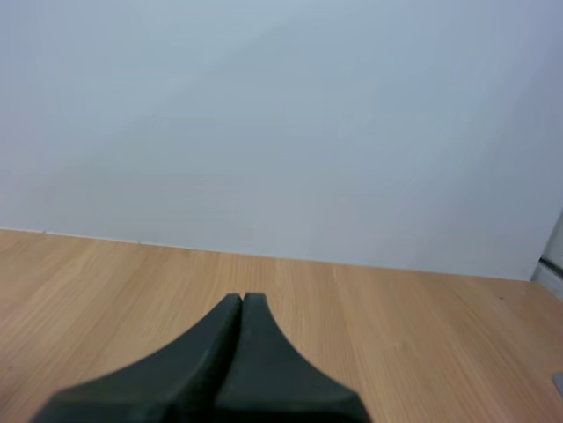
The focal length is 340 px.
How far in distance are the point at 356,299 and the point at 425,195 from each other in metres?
0.177

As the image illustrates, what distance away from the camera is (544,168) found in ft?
1.539

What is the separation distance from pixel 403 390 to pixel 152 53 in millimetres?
448

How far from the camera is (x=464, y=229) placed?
0.501m

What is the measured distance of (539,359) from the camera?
372mm

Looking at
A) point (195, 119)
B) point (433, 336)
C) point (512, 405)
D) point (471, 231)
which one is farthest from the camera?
point (471, 231)

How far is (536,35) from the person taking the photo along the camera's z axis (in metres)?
0.403

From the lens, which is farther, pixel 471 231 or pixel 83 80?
pixel 471 231

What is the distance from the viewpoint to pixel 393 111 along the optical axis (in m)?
0.431

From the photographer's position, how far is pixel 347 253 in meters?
0.510

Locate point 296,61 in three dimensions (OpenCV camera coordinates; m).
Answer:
(0.016, -0.183, 0.405)

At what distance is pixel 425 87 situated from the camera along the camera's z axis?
42.1cm

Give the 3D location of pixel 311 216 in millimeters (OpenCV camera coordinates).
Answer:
(40, 2, 486)

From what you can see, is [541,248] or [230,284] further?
[541,248]

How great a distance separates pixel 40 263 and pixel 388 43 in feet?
1.649

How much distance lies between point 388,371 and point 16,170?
52.2 cm

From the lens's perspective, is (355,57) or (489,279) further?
(489,279)

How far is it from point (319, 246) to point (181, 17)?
341 millimetres

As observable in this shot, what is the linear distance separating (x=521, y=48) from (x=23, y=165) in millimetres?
649

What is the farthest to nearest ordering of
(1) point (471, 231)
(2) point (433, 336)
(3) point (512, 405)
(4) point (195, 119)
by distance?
(1) point (471, 231) > (4) point (195, 119) > (2) point (433, 336) > (3) point (512, 405)

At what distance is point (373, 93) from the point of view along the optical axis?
0.422m

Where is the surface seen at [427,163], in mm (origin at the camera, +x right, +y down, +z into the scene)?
(194, -70, 459)

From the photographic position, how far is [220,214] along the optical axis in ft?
1.581
